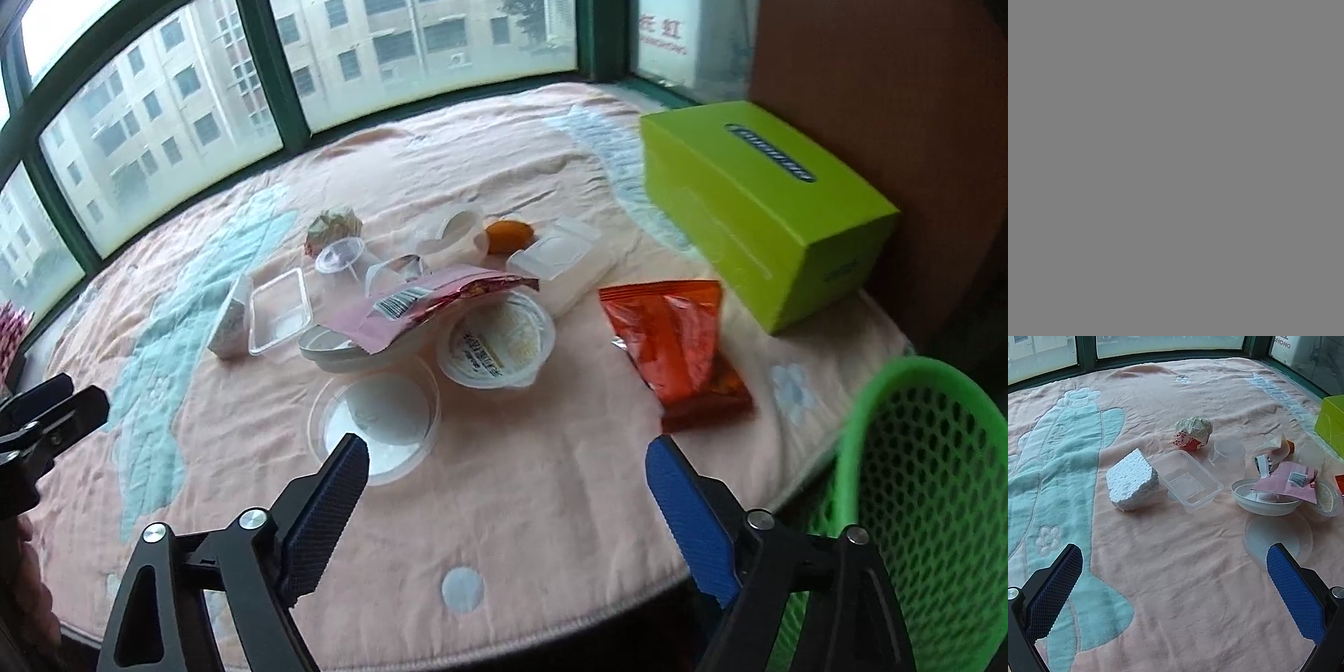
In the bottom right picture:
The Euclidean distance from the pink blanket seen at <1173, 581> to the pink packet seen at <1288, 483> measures 169 millimeters.
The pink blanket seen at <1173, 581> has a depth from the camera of 218 millimeters.
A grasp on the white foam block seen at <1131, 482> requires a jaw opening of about 64 millimeters.
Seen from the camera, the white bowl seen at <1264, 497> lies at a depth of 242 millimeters.
